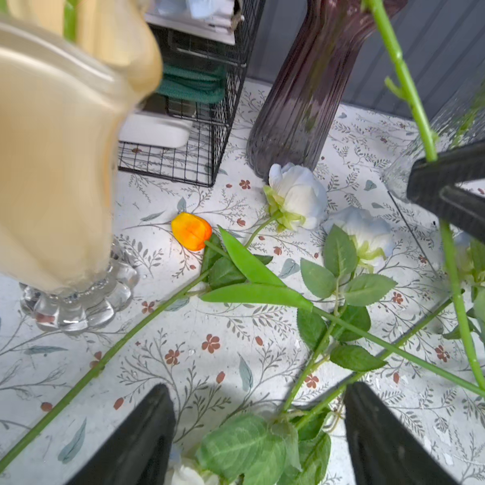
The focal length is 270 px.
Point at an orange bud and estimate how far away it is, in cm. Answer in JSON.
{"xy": [190, 228], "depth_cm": 29.3}
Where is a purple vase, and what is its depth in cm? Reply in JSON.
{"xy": [287, 137], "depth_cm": 33.5}
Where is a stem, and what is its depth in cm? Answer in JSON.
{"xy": [406, 356], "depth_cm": 28.7}
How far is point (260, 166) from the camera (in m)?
0.369
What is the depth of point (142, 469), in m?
0.073
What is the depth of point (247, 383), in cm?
25.0
